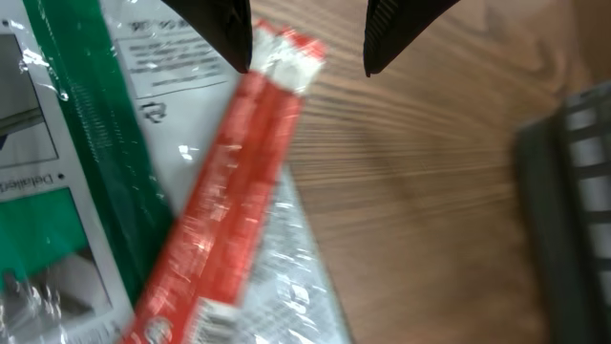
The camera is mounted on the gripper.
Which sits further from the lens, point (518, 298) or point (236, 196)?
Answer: point (518, 298)
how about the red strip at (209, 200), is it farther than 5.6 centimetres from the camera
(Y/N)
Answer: Y
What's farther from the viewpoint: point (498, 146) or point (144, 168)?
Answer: point (498, 146)
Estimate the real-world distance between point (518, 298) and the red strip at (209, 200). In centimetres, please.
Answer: 26.4 centimetres
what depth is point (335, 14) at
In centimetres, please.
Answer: 18.5 centimetres
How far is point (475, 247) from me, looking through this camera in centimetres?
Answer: 22.5 centimetres
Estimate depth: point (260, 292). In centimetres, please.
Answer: 12.5 centimetres
